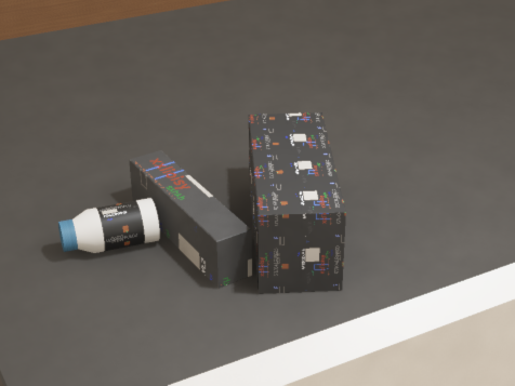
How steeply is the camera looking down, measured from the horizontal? Approx. 32°
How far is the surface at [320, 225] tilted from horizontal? Approx. 90°
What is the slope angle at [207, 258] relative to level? Approx. 90°
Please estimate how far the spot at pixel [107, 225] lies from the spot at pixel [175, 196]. Approx. 7cm
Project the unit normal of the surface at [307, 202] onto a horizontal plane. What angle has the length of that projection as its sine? Approx. 0°
